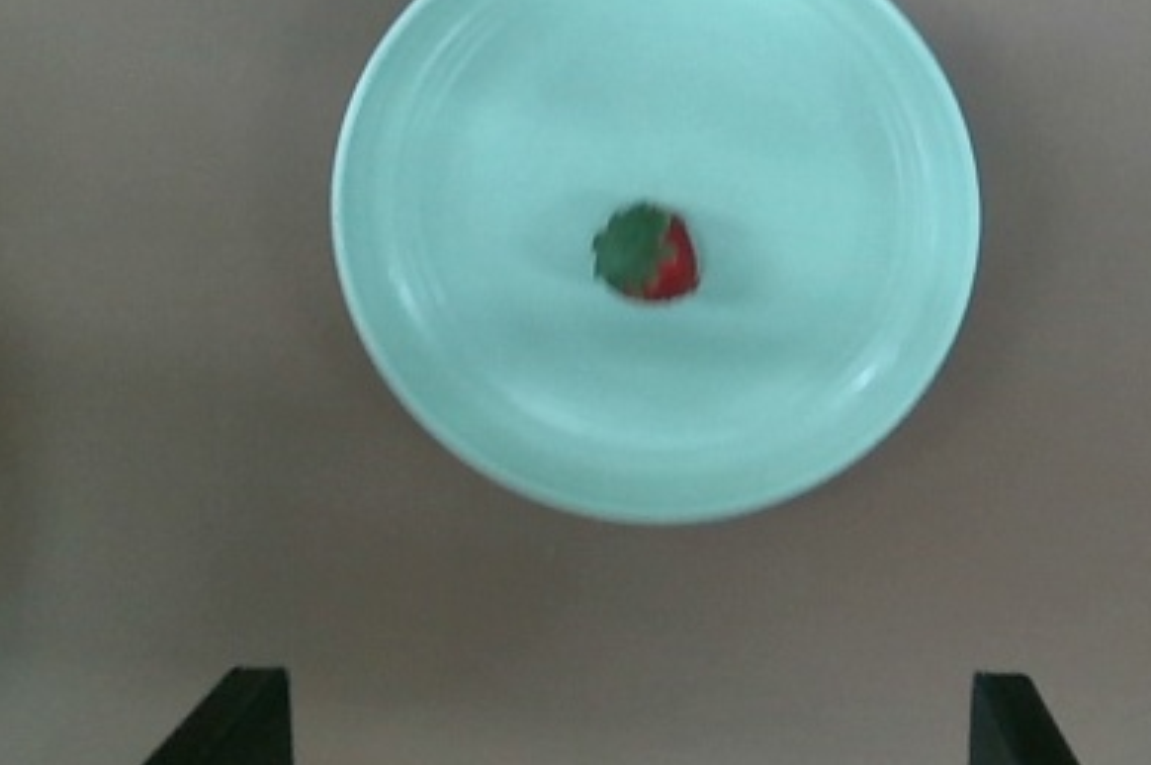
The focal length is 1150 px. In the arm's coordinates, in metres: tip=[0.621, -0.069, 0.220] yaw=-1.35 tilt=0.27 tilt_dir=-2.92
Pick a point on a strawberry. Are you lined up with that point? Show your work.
Strawberry: at (642, 256)
Spot straight below the gripper: (671, 236)
Error right in the picture ≈ -0.008 m
Error up in the picture ≈ -0.005 m
Picture right, in the arm's axes = (cos(yaw), sin(yaw)) = (cos(-1.35), sin(-1.35)) = (0.219, -0.976)
Picture up, in the arm's axes = (-sin(yaw), cos(yaw)) = (0.976, 0.219)
Move = error right × picture right + error up × picture up = -0.008 × (0.219, -0.976) + (-0.005) × (0.976, 0.219) = (-0.007, 0.007) m
Goal = tip + move = (0.621, -0.069) + (-0.007, 0.007) = (0.614, -0.062) m
Distance to move = √((-0.007)² + 0.007²) = 0.010 m
Lined up (within 0.02 m)? 0.010 < 0.02, so yes
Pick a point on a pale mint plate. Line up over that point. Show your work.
Pale mint plate: at (686, 57)
Spot straight below the gripper: (671, 236)
Error right in the picture ≈ 0.006 m
Error up in the picture ≈ 0.051 m
Picture right, in the arm's axes = (cos(yaw), sin(yaw)) = (cos(-1.35), sin(-1.35)) = (0.219, -0.976)
Picture up, in the arm's axes = (-sin(yaw), cos(yaw)) = (0.976, 0.219)
Move = error right × picture right + error up × picture up = 0.006 × (0.219, -0.976) + 0.051 × (0.976, 0.219) = (0.051, 0.005) m
Goal = tip + move = (0.621, -0.069) + (0.051, 0.005) = (0.672, -0.064) m
Distance to move = √(0.051² + 0.005²) = 0.051 m
Lined up already (within 0.02 m)? 0.051 ≥ 0.02, so no
